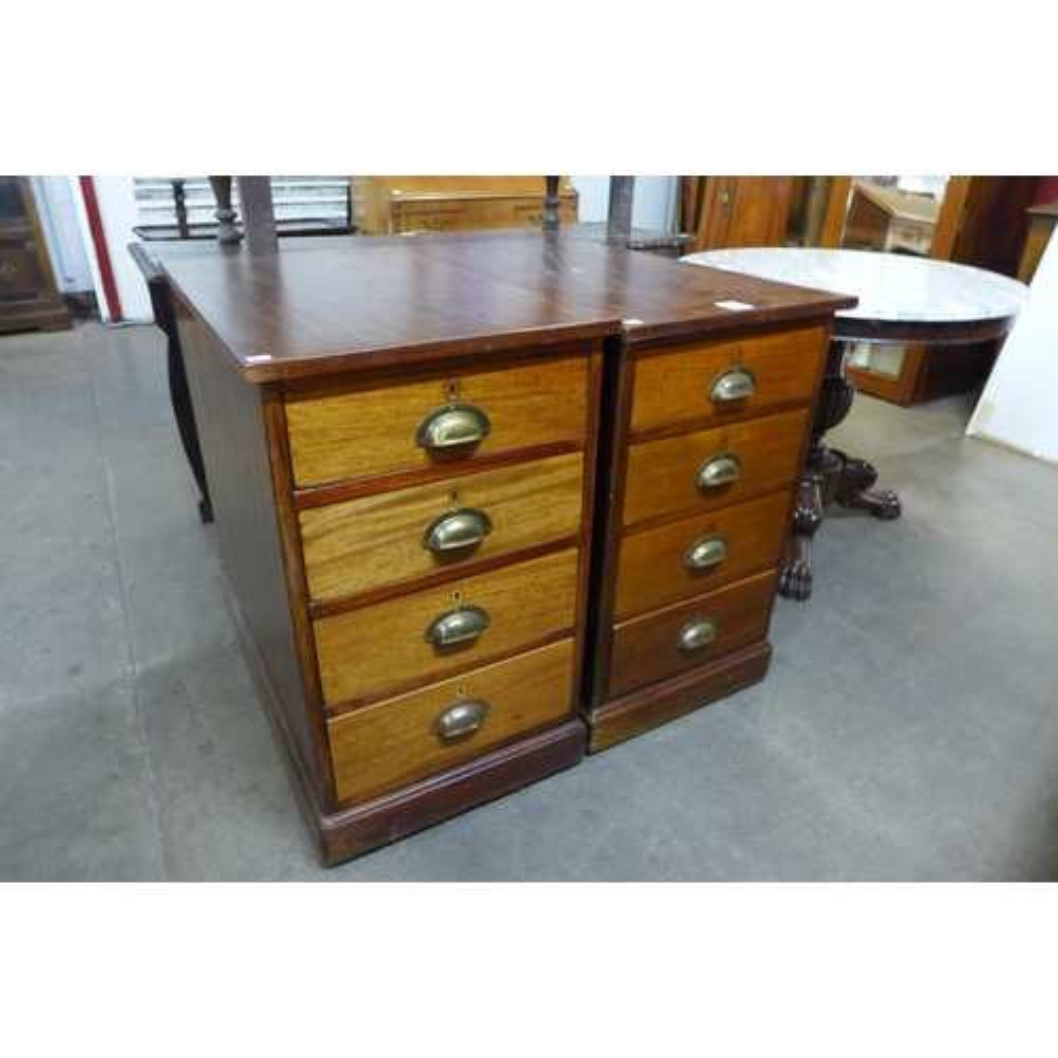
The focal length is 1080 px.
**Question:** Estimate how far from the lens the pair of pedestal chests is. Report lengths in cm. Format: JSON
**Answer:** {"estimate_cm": 166}

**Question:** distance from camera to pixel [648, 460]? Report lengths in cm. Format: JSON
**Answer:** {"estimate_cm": 180}

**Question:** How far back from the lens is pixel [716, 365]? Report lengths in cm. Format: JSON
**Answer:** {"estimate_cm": 178}

